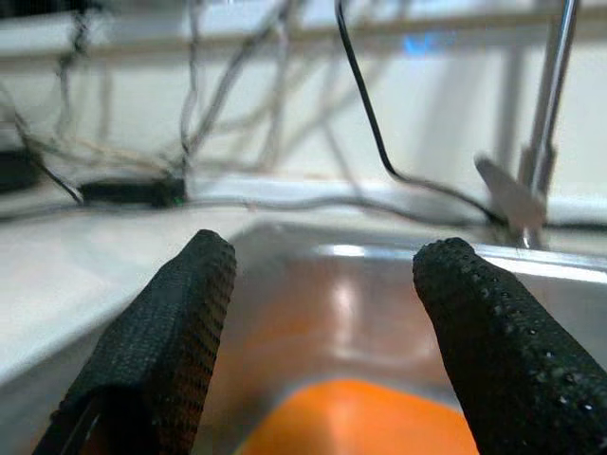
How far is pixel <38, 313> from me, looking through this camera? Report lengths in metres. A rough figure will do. 0.25
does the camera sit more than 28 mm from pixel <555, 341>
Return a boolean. true
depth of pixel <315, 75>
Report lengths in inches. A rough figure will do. 17
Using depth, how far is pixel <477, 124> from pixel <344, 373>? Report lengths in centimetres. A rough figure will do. 29
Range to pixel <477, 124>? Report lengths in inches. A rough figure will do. 16
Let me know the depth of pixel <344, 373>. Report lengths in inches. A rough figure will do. 14
